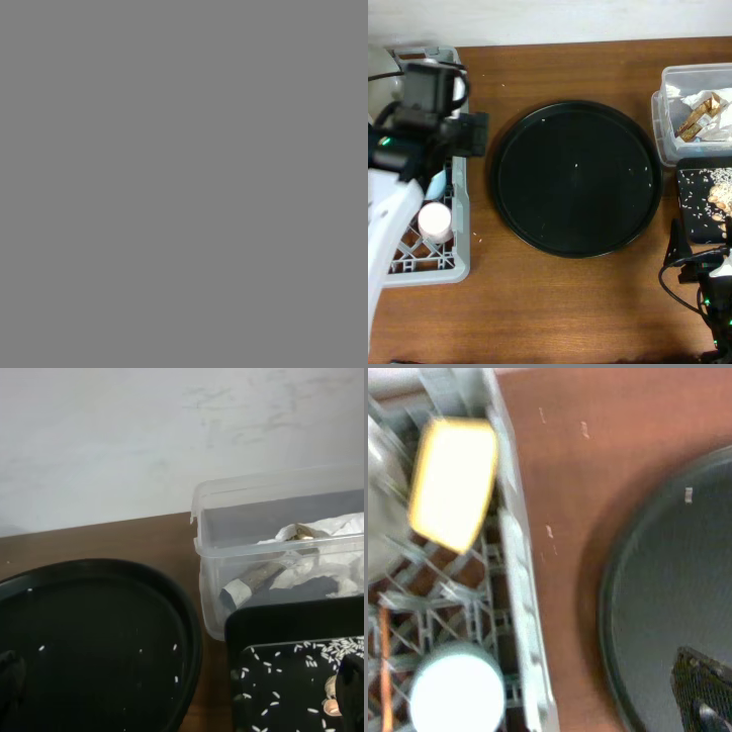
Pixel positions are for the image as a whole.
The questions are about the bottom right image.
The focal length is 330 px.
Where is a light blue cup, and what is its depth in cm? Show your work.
Position in the image: (455, 691)
Edges: (412, 685), (504, 685)
Apparent span = 504 − 412 = 92 px
Physical span ≈ 6.1 cm
Depth = focal length × physical span ÷ apparent span = 330 × 6.1 ÷ 92 = 21.9 cm
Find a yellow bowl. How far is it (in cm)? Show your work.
Position in the image: (454, 479)
Edges: (442, 546), (465, 419)
Apparent span = √((465 − 442)² + (546 − 419)²) = 129 px
Physical span ≈ 10.8 cm
Depth = focal length × physical span ÷ apparent span = 330 × 10.8 ÷ 129 = 27.6 cm
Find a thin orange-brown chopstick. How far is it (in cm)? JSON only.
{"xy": [383, 661], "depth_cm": 32.7}
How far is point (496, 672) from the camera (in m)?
0.23
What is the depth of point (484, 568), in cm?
35.5
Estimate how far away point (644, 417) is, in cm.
37.4
